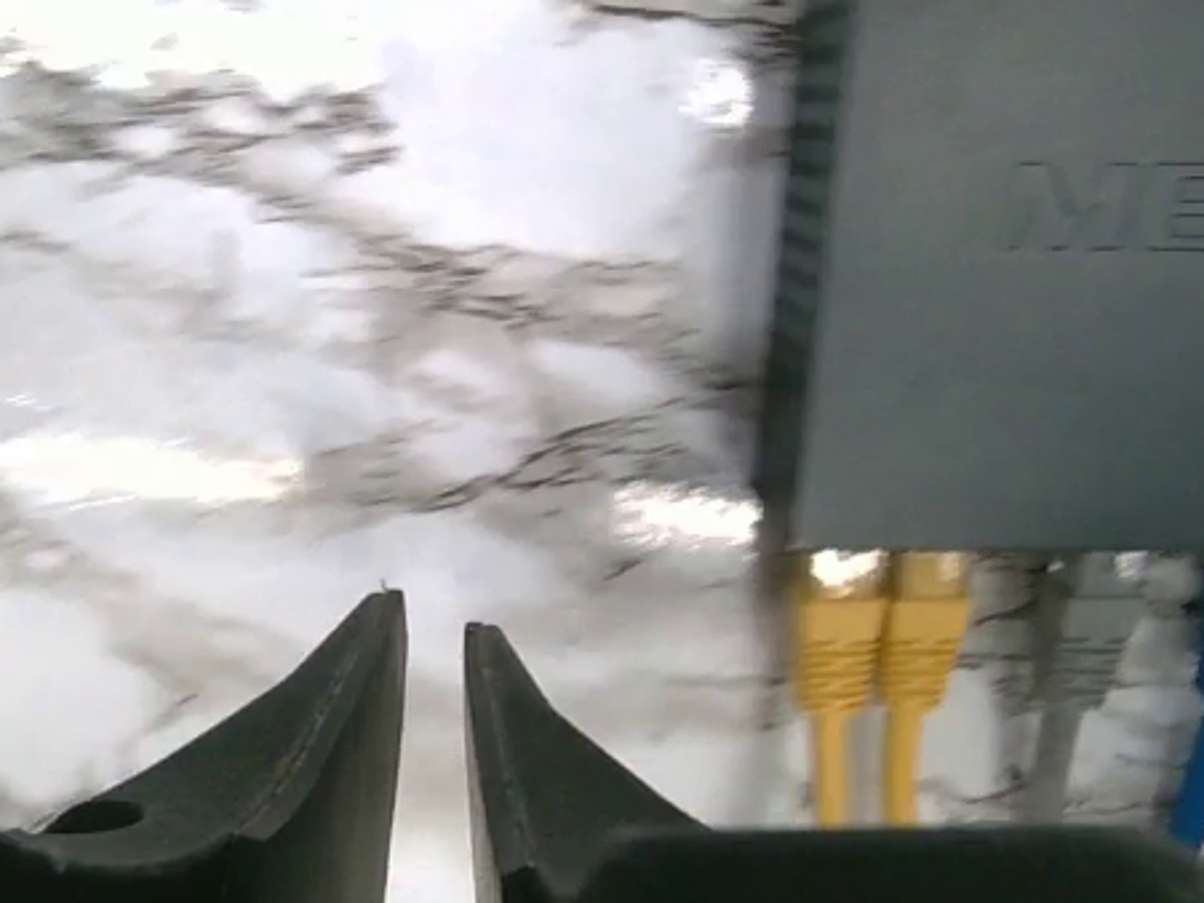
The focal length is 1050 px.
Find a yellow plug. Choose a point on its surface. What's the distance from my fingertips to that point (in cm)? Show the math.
Where the fingertips would meet: pixel (415, 647), depth: about 14.9 cm
Yellow plug: pixel (836, 583), depth: about 16.7 cm
Forward = object depth - fingertip depth = 16.7 - 14.9 = 1.8 cm
Right of the fingertips: about 6.6 cm
Down from the fingertips: about -0.8 cm
Straight-line distance = sqrt(forward^2 + right^2 + down^2) = sqrt(1.8^2 + 6.6^2 + (-0.8)^2) = 6.9 cm
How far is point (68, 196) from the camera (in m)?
0.162
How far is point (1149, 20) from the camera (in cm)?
12.8
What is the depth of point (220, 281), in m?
0.166
